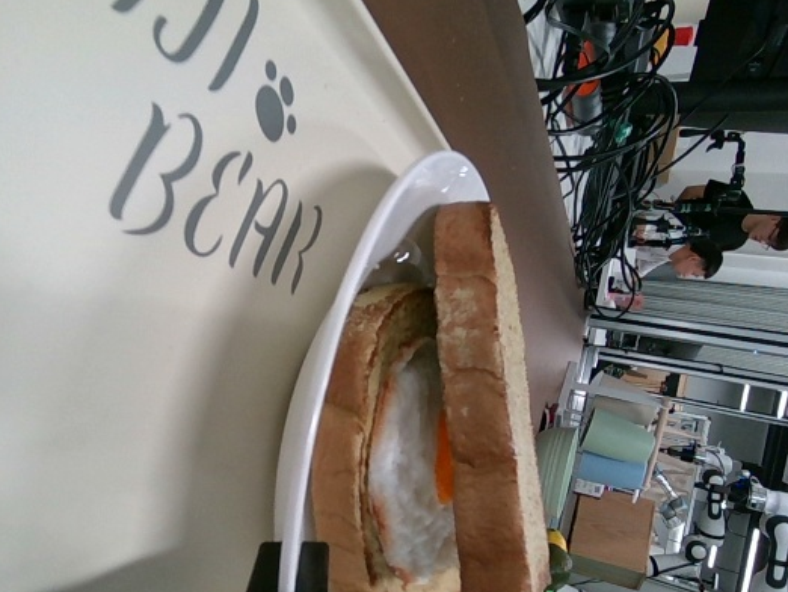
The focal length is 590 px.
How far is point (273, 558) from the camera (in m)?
0.150
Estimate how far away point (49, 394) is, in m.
0.109
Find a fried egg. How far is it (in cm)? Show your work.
Location: (409, 477)
Edges: (400, 356), (416, 582)
Apparent size = √((416 - 400)² + (582 - 356)²) = 227 px
Actual size ≈ 7.9 cm
Distance = focal length × actual size / apparent size = 590 × 7.9 / 227 = 20.5 cm
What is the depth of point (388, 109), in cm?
21.3
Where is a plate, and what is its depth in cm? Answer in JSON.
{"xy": [443, 178], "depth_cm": 20.7}
